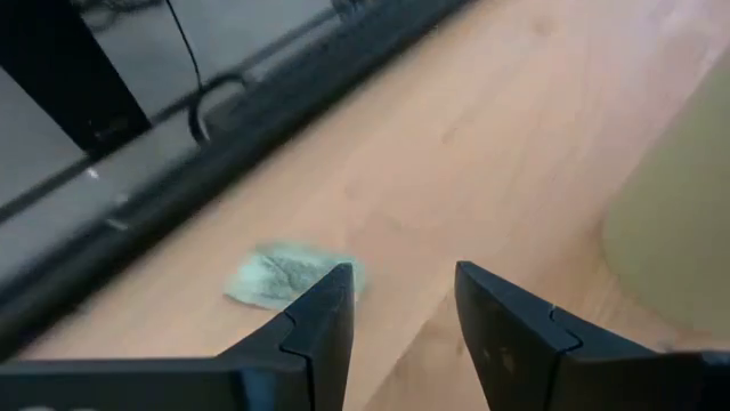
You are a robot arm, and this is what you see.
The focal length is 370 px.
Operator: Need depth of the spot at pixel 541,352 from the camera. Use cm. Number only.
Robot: 6.3
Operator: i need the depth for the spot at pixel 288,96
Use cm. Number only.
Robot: 19.5
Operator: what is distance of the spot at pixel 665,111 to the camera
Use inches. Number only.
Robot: 8.3
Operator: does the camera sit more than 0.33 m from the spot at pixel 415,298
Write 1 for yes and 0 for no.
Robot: 0
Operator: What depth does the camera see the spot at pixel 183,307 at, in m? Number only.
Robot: 0.145
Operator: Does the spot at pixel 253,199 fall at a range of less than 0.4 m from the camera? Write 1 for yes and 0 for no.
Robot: 1
